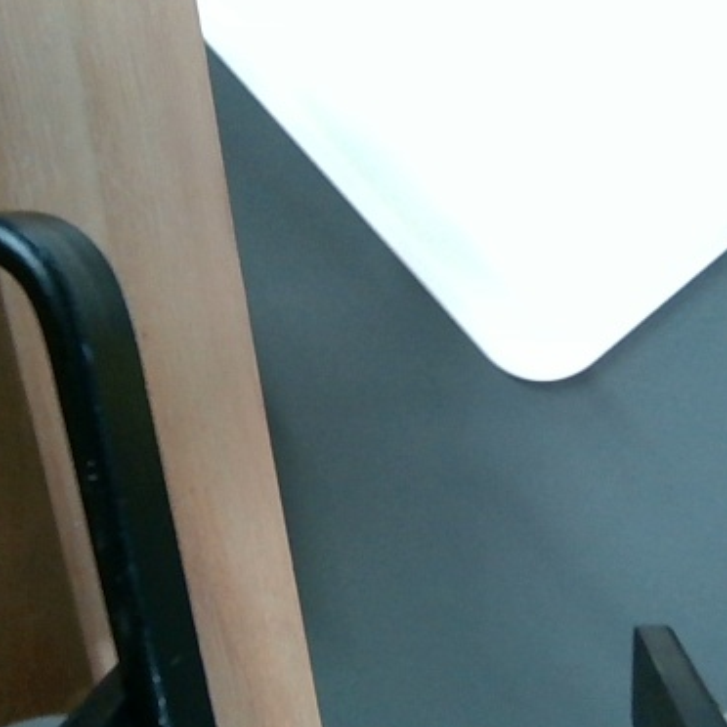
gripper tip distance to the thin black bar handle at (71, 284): 4in
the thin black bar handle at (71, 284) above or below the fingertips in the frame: above
